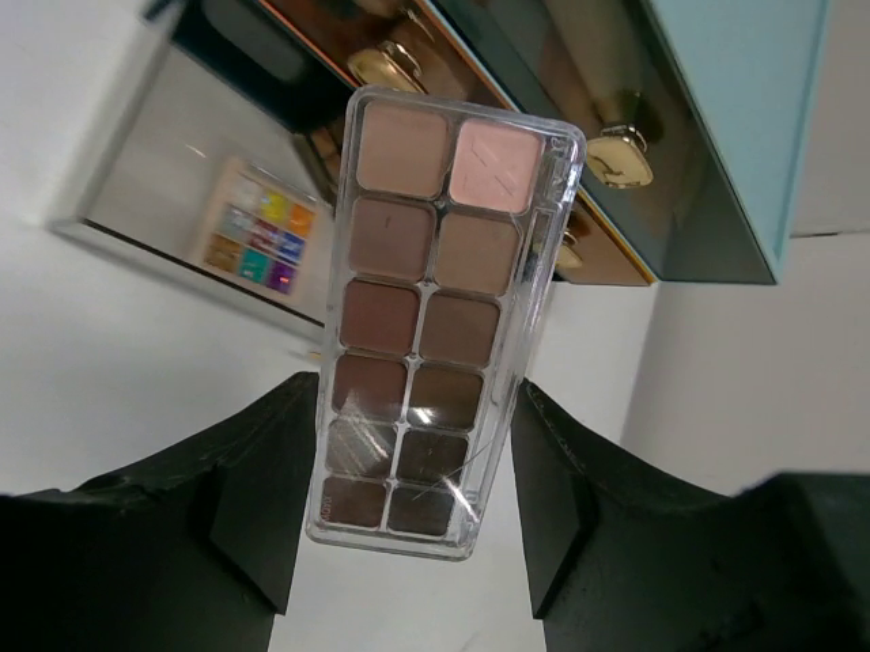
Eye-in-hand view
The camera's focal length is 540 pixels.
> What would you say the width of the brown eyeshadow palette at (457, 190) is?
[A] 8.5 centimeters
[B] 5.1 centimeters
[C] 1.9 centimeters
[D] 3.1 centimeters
B
